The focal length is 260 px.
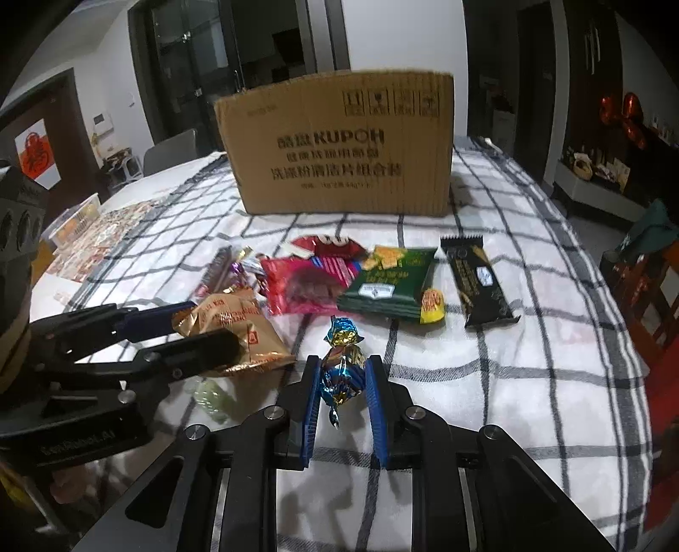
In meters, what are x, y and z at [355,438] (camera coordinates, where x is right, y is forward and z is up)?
(0.006, 0.122, -0.077)

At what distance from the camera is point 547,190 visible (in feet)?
5.932

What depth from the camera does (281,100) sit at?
0.187m

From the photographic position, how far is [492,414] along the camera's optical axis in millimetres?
118

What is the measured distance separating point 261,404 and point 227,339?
49 millimetres

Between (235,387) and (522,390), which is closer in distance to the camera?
(522,390)

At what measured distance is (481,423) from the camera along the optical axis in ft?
0.378

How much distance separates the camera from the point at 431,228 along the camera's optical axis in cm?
24.4

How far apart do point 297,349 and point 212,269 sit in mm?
113

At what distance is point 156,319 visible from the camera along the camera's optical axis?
0.426ft

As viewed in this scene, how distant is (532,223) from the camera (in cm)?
23.8

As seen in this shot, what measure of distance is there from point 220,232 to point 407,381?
0.873 feet

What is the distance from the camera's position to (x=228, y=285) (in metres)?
0.202

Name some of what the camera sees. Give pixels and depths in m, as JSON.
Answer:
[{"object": "black bar", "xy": [480, 280], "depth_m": 0.177}, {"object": "gold packet", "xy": [245, 314], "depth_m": 0.136}, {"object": "blue foil candy", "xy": [343, 374], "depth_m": 0.111}]

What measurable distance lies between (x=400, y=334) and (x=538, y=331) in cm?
10.5

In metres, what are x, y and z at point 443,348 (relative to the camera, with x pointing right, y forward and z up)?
(0.063, 0.153, -0.035)

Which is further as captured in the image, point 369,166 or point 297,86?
point 369,166

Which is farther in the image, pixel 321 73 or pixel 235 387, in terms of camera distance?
pixel 321 73
